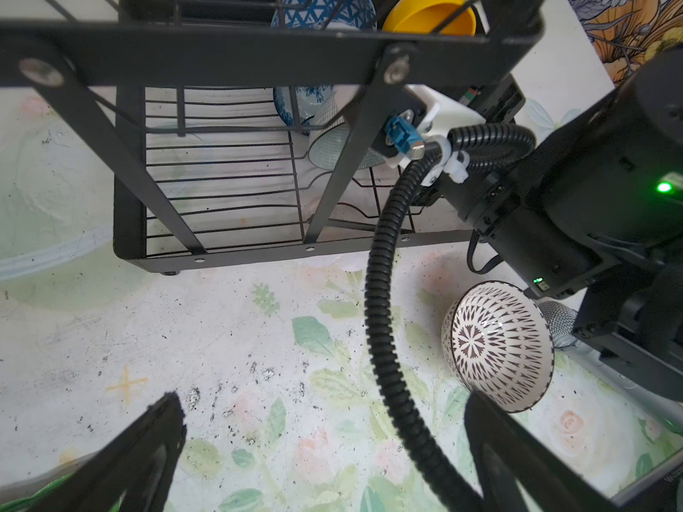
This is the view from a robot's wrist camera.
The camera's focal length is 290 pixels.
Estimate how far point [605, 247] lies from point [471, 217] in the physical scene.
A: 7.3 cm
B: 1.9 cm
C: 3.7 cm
A

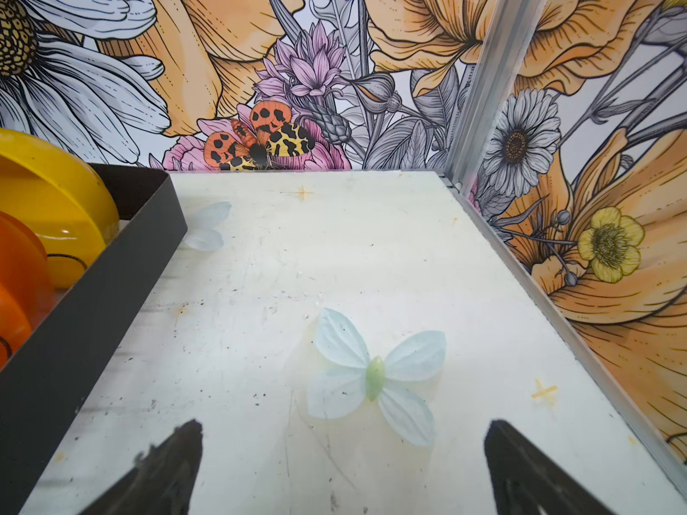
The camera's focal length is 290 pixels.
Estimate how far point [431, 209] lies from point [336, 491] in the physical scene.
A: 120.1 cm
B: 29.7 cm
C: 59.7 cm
B

